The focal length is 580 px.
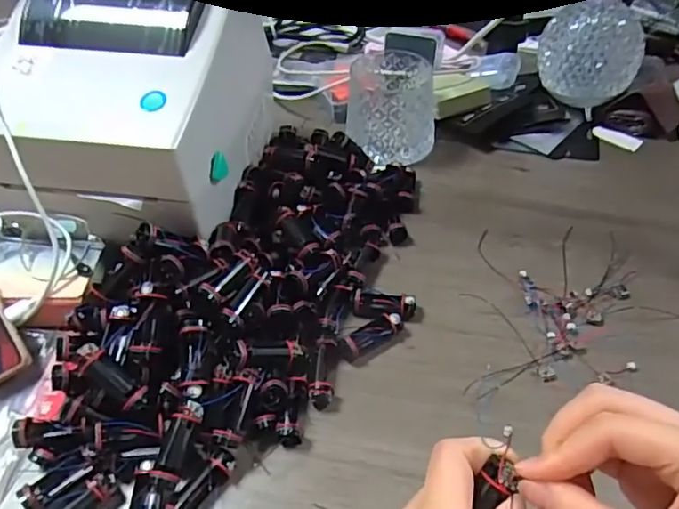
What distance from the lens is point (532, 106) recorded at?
1.986ft

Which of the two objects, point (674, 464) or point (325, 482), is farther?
point (325, 482)

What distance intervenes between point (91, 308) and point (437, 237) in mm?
275

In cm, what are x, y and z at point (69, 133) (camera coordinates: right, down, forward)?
(-17.7, -8.0, 39.4)

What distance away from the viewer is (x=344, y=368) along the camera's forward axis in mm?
407

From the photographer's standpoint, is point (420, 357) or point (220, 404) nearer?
point (220, 404)

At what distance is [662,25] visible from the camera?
668mm

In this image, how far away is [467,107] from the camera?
59.1cm

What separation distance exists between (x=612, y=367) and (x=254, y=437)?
25.0cm

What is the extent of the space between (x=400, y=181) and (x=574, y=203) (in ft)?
0.529

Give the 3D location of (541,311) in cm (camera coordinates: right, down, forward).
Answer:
(15.4, 4.3, 43.0)

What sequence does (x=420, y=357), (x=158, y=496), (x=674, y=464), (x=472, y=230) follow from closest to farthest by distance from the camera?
(x=674, y=464) < (x=158, y=496) < (x=420, y=357) < (x=472, y=230)

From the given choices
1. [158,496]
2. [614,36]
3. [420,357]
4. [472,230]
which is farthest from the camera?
[614,36]

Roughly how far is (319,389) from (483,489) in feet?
0.540

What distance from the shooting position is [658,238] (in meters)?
0.481

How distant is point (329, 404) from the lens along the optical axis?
0.388 metres

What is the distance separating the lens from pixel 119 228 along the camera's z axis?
1.497ft

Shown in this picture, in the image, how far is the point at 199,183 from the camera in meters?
0.420

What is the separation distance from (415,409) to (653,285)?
0.224m

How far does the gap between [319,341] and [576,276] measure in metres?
0.215

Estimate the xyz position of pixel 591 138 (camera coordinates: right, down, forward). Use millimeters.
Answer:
(264, -122, 589)

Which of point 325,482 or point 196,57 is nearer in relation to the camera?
point 325,482

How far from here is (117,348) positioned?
38.7 cm
